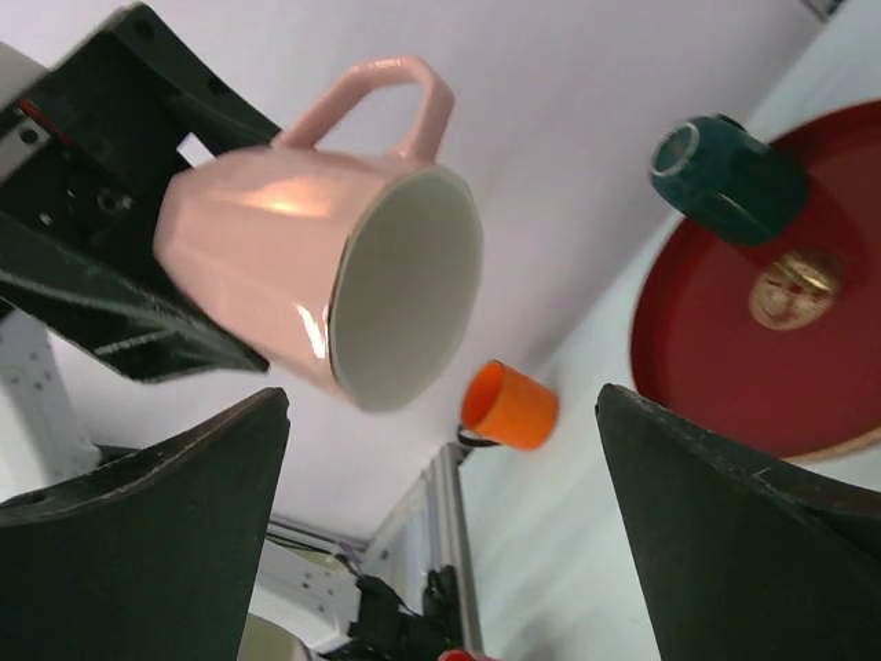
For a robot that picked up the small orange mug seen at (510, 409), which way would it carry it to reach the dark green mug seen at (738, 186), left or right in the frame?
Right.
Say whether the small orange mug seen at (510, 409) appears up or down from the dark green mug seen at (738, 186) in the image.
Down.
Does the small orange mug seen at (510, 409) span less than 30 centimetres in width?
Yes.
